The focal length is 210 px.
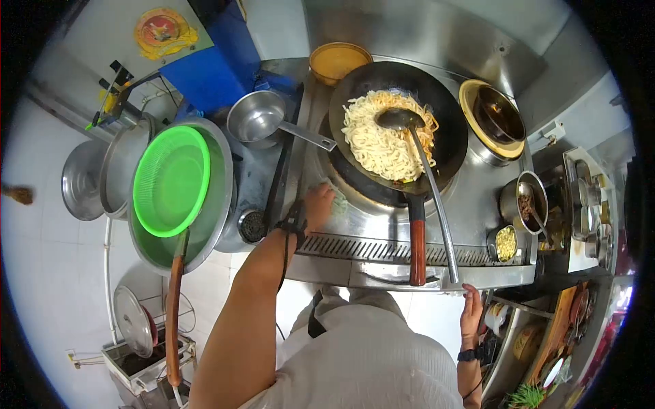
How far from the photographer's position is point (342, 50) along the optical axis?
535 millimetres

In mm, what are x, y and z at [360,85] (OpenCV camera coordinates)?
(110, -347, 503)

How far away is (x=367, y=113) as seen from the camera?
19.25 inches

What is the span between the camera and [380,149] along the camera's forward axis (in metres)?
0.47

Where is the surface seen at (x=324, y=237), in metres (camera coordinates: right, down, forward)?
(0.010, 0.074, 0.550)

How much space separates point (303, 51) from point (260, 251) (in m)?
0.79

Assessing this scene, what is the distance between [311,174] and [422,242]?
33.9 centimetres

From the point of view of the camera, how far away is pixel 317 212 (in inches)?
20.61

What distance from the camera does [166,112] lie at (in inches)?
43.19

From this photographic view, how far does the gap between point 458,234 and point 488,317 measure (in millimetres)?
1111

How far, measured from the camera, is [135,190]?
44.4 cm

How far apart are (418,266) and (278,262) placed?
0.27m

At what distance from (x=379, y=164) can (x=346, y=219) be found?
0.542 ft

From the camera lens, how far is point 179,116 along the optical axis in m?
0.61

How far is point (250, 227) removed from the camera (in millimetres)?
529

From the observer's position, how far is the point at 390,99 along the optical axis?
490 millimetres

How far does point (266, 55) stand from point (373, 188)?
720 mm

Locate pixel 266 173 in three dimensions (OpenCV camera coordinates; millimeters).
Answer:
(-150, -101, 561)
